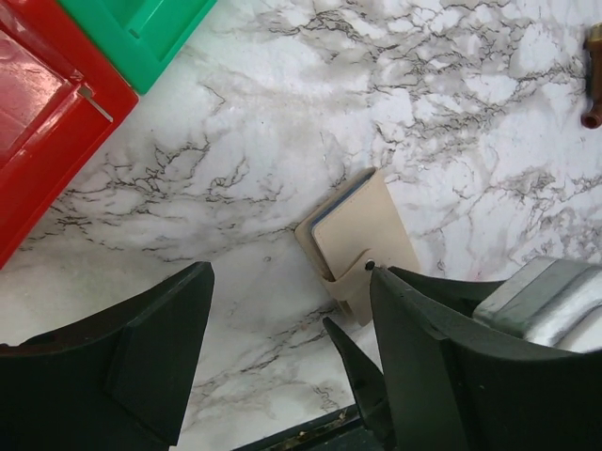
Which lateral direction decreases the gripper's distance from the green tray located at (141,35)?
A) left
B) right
A) left
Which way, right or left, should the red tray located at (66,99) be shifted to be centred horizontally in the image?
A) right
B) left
A) right
